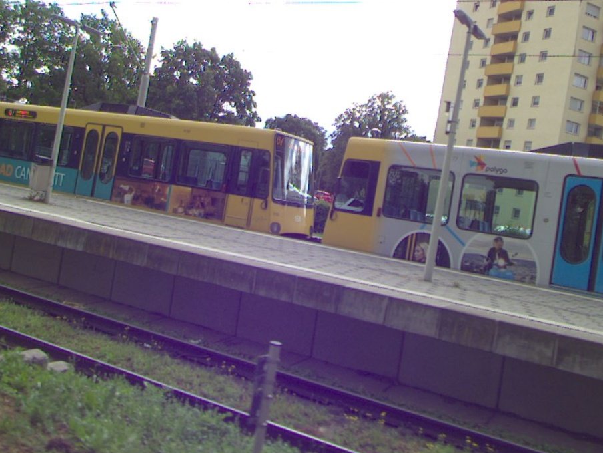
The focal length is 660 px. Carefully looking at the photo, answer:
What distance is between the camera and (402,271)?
11.3 m

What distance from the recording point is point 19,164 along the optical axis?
2012 cm

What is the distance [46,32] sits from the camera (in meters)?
70.0

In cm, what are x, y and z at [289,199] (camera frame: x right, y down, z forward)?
(-32, -67, 1670)

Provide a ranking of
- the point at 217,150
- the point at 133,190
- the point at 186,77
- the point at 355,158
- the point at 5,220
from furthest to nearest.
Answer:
1. the point at 186,77
2. the point at 217,150
3. the point at 133,190
4. the point at 355,158
5. the point at 5,220

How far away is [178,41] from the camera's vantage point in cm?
6754

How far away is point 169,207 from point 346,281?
390 inches

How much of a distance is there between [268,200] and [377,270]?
5.75 metres

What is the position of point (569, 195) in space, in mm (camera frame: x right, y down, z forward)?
(5072, -582, 12562)

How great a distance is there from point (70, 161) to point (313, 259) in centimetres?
1093

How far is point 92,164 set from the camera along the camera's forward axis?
1980 cm

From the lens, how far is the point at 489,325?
699cm

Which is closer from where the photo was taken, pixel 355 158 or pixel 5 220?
pixel 5 220

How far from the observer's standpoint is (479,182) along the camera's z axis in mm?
15954

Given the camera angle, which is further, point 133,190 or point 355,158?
point 133,190

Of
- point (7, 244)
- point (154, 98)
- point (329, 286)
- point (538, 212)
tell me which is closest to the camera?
point (329, 286)

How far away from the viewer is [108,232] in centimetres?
968

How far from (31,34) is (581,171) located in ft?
226

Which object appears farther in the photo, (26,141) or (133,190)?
(26,141)

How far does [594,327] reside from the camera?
25.4 ft

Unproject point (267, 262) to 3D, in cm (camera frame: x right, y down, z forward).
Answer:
(-47, 47, 906)

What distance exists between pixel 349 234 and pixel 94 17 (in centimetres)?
6277

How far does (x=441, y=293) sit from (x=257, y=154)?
8459 millimetres
